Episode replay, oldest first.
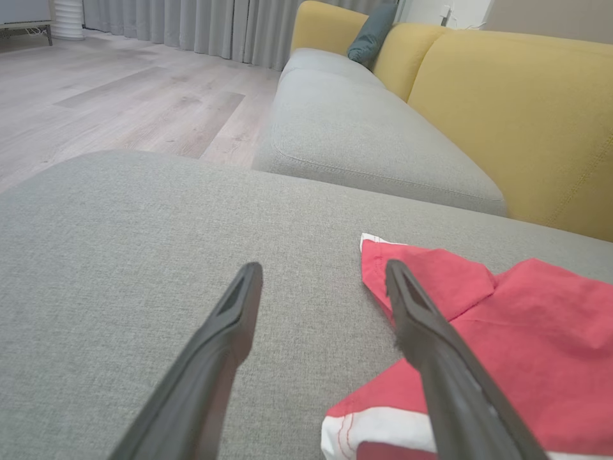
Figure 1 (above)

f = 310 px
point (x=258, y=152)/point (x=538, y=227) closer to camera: point (x=538, y=227)
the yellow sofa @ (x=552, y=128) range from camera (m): 0.636
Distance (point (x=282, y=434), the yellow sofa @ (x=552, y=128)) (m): 0.788
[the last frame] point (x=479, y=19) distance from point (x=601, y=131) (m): 1.460
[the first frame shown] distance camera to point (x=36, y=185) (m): 0.322
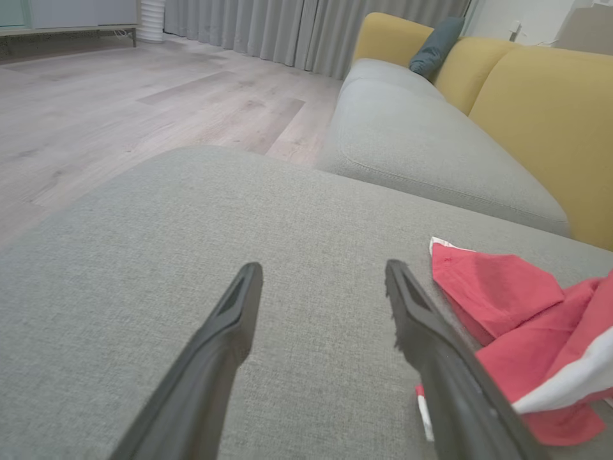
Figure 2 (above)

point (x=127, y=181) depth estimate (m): 0.356
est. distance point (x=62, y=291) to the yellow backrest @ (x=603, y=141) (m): 0.981
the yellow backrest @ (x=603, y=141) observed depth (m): 0.659
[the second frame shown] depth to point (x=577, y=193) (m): 0.691
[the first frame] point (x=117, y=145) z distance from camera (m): 1.219
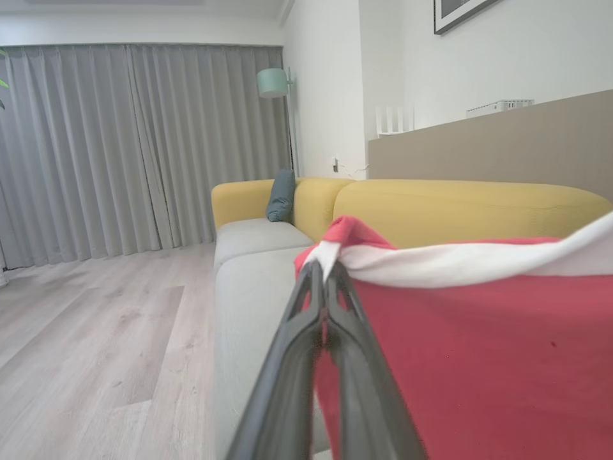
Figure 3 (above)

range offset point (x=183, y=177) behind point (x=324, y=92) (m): 1.083
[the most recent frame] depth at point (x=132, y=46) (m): 3.206
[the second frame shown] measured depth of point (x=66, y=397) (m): 0.164
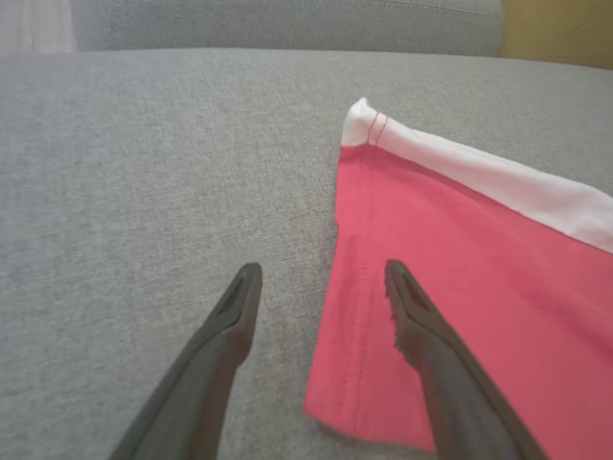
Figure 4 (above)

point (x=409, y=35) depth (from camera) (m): 0.383
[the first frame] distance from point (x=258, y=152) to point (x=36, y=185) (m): 0.415
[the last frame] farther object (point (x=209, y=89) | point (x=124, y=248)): point (x=209, y=89)
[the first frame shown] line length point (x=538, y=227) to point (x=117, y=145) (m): 1.354
